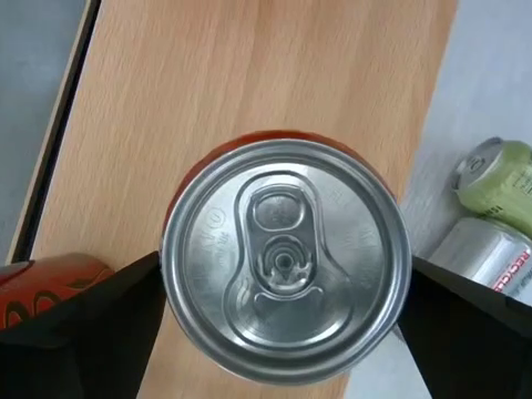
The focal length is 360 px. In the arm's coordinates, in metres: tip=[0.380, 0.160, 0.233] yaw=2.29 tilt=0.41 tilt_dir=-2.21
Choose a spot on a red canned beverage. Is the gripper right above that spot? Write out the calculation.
Red canned beverage: pixel (284, 272)
Spot straight below the gripper: (273, 265)
Offset right in the image ≈ 0.003 m
Offset up in the image ≈ 0.002 m
Image right, in the arm's axes = (cos(yaw), sin(yaw)) = (cos(2.29), sin(2.29)) = (-0.659, 0.752)
Image up, in the arm's axes = (-sin(yaw), cos(yaw)) = (-0.752, -0.659)
Move = offset right * image right + offset up * image up = 0.003 * (-0.659, 0.752) + 0.002 * (-0.752, -0.659) = (-0.003, 0.001) m
Goal = tip + move = (0.380, 0.160) + (-0.003, 0.001) = (0.377, 0.161) m
Length of the move = sqrt((-0.003)^2 + 0.001^2) = 0.003 m
Lined up (within 0.02 m)? 0.003 < 0.02, so yes
